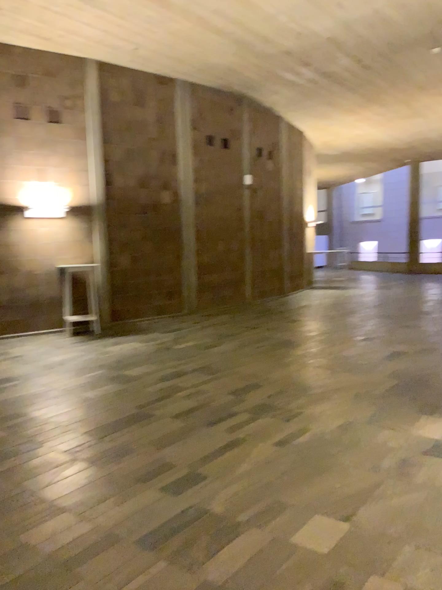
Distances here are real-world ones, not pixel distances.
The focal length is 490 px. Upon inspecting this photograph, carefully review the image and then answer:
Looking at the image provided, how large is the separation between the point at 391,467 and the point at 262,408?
4.39 feet

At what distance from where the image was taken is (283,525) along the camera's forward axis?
2465mm

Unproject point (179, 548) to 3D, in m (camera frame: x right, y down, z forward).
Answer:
(-0.19, 1.22, 2.30)

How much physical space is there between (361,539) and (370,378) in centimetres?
271

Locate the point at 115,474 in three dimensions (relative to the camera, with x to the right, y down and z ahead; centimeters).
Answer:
(-65, 116, 305)

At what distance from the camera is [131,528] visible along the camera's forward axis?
248 centimetres

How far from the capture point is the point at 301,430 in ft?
12.1

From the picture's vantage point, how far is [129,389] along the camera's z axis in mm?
4789

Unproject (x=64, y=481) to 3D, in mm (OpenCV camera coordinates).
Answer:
(-944, 1171, 2975)

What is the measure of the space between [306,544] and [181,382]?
9.16ft

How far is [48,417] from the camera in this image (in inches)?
161

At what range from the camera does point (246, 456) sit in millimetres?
3277

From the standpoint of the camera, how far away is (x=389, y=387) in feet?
15.1

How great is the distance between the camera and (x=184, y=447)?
344 centimetres

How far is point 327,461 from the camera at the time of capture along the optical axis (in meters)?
3.18
